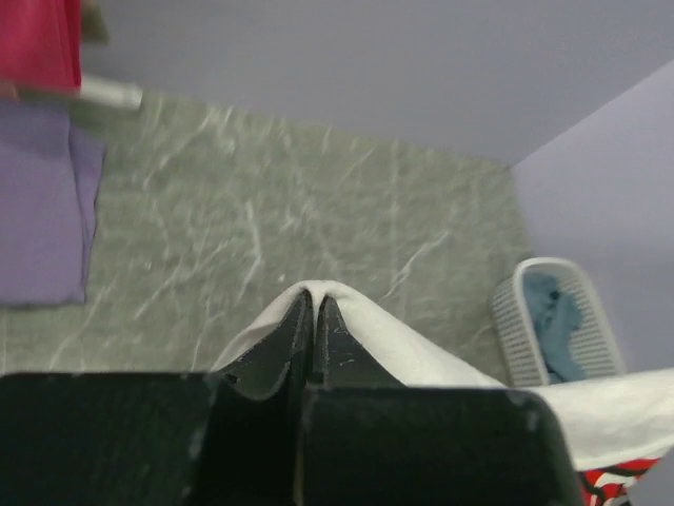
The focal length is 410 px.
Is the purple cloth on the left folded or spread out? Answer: Folded
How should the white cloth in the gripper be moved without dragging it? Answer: Lift it well clear of the surface before moving it sideways.
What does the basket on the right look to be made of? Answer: White plastic
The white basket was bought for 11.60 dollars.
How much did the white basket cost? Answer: 11.60 dollars
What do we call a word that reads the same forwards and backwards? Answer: It is called a palindrome.
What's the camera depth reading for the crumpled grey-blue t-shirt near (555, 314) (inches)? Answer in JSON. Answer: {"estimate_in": 30.6}
